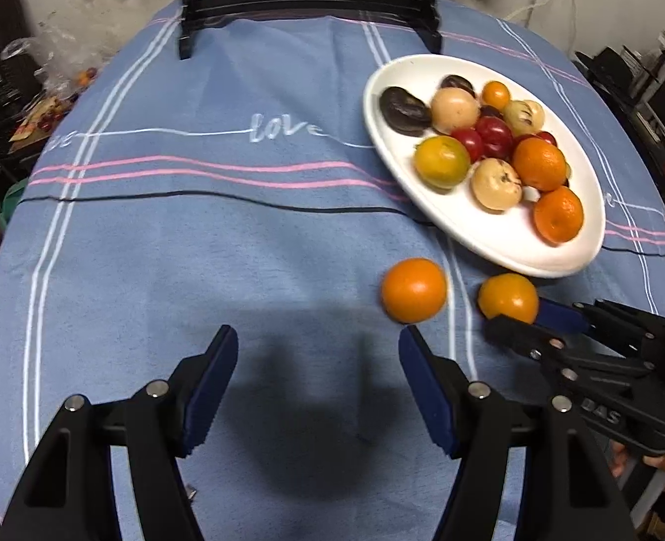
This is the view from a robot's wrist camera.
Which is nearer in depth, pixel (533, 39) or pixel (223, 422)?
pixel (223, 422)

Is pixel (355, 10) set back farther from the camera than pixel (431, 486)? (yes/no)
yes

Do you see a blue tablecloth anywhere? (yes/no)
yes

